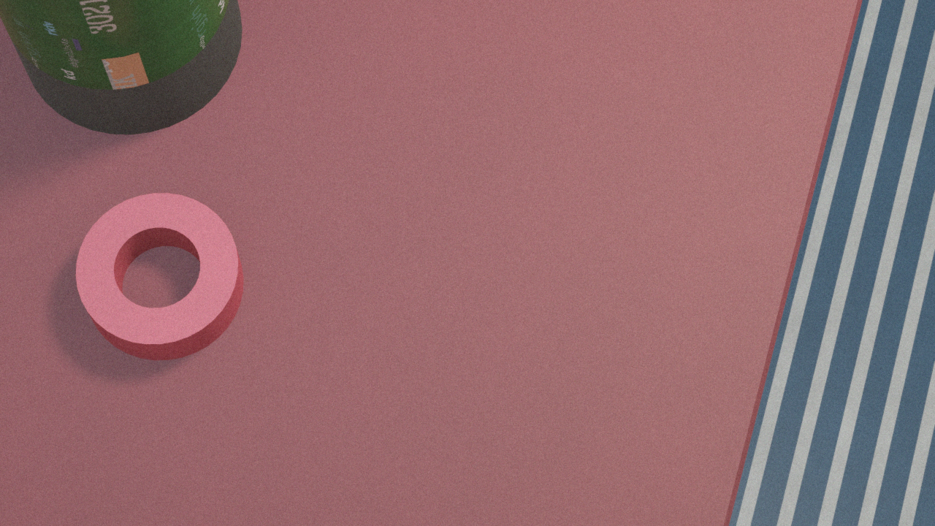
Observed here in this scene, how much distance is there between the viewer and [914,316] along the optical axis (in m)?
1.720

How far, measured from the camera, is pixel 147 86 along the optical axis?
0.706 m

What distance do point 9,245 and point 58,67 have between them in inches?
2.99

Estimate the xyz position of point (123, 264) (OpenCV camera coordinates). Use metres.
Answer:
(-0.130, 0.000, 0.713)

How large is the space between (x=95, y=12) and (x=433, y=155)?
0.151 m

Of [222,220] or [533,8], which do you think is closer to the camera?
[222,220]

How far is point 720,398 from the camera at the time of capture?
0.702 metres

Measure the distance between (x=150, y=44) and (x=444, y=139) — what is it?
0.125 m

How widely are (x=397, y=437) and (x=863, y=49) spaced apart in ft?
4.010

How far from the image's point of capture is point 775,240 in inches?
28.54

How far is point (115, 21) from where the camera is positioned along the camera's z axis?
656mm

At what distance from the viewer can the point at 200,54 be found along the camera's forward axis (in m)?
0.710

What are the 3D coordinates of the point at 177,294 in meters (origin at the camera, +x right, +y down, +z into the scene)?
(-0.110, 0.012, 0.716)

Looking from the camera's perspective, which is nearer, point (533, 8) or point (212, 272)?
point (212, 272)

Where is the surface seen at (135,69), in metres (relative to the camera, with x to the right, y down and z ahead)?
(-0.121, -0.071, 0.691)

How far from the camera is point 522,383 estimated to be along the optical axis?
0.704 metres

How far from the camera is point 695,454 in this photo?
0.695 metres

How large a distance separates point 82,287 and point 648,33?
0.801 ft

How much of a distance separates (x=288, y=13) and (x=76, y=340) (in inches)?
6.19

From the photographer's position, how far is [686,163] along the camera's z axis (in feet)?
2.416
